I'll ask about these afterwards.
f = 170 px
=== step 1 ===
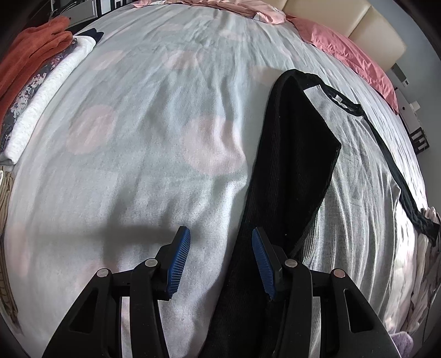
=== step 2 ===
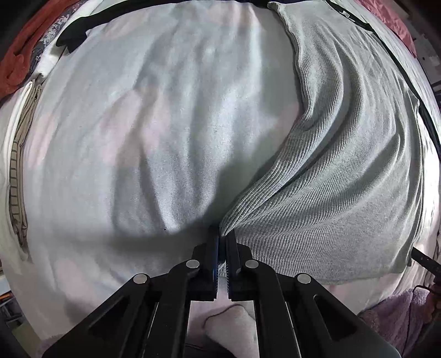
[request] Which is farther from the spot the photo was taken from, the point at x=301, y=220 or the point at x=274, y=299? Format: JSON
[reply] {"result": "point at x=301, y=220"}
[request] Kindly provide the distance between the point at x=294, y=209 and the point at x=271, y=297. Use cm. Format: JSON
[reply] {"result_cm": 10.4}
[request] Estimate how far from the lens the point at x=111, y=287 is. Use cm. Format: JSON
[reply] {"result_cm": 12.6}
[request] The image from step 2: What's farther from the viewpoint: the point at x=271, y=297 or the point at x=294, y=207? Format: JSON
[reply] {"result": "point at x=294, y=207"}
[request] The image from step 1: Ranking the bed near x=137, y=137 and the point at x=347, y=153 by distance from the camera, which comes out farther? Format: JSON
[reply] {"result": "point at x=347, y=153"}
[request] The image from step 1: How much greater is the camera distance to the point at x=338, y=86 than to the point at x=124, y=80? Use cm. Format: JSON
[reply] {"result_cm": 13.1}
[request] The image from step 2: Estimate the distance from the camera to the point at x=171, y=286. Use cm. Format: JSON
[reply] {"result_cm": 6.5}
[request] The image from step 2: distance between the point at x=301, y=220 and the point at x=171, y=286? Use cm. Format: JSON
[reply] {"result_cm": 12.8}
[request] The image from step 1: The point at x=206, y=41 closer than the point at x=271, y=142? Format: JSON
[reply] {"result": false}
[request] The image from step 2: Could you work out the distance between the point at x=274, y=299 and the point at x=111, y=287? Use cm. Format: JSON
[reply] {"result_cm": 16.4}
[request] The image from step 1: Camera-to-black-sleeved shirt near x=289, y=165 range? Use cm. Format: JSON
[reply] {"result_cm": 16.6}
